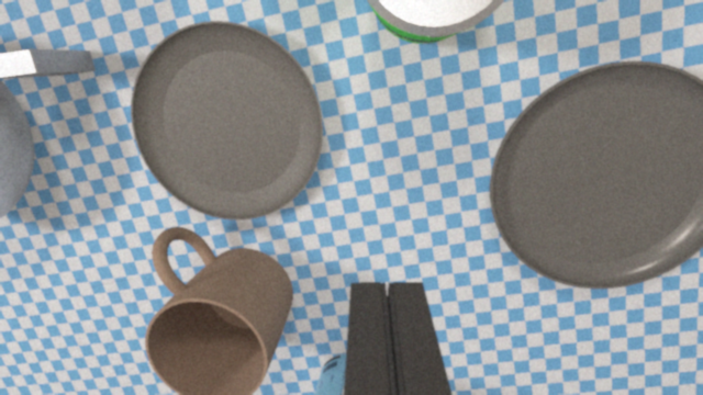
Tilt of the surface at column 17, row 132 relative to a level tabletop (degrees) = 77
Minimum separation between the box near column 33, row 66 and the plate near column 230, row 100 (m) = 0.038
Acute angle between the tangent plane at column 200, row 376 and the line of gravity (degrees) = 1
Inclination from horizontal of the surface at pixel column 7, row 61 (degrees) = 0
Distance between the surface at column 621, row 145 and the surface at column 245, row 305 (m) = 0.275
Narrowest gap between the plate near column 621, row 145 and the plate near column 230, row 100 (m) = 0.119
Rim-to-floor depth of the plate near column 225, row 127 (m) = 0.011
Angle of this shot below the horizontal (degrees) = 71
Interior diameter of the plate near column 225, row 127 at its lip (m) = 0.140
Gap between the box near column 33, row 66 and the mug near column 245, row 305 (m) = 0.125
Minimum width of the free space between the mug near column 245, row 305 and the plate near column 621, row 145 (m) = 0.167
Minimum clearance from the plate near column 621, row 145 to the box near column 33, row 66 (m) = 0.298
